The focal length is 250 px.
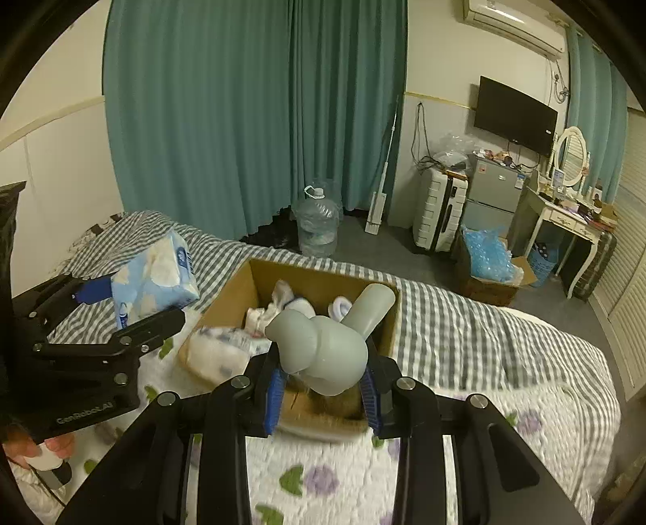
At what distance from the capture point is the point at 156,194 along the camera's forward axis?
2.843 ft

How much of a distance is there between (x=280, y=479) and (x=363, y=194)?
2065 mm

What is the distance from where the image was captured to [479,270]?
3.889ft

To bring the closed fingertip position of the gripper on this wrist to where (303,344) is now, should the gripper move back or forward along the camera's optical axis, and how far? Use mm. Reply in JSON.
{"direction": "back", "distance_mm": 34}

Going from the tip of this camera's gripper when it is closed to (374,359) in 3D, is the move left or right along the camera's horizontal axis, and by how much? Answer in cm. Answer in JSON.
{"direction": "right", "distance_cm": 2.0}

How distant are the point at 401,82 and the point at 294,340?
199.8 centimetres

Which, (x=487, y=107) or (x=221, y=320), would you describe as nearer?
(x=221, y=320)

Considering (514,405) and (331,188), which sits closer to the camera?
(514,405)

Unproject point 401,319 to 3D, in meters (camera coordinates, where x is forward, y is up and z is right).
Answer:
(0.383, -0.077, 0.127)

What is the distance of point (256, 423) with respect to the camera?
2.46 inches

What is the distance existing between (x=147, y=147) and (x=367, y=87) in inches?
61.82

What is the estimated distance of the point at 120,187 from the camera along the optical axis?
0.64 metres

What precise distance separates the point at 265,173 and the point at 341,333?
1752mm

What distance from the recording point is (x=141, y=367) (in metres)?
0.31

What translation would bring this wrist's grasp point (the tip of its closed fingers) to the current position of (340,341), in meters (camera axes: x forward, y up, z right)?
(-0.029, 0.007, 0.006)

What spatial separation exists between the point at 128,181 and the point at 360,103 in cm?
163.7

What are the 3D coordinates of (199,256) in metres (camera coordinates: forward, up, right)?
(0.510, 0.034, -0.275)

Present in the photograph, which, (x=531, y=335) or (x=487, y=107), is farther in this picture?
(x=487, y=107)

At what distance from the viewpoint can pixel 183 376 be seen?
0.30m

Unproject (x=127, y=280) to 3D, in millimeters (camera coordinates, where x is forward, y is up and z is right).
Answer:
(146, -7, -147)

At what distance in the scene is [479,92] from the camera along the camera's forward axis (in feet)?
3.69

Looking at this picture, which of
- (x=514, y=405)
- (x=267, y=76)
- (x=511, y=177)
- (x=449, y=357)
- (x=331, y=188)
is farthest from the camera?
(x=331, y=188)

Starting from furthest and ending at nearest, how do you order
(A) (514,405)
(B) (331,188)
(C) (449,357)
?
1. (B) (331,188)
2. (C) (449,357)
3. (A) (514,405)

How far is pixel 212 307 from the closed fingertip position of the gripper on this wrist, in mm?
197

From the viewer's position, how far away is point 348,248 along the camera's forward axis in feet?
5.75

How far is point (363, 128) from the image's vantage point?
1.70m

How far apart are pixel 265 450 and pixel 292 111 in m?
2.06
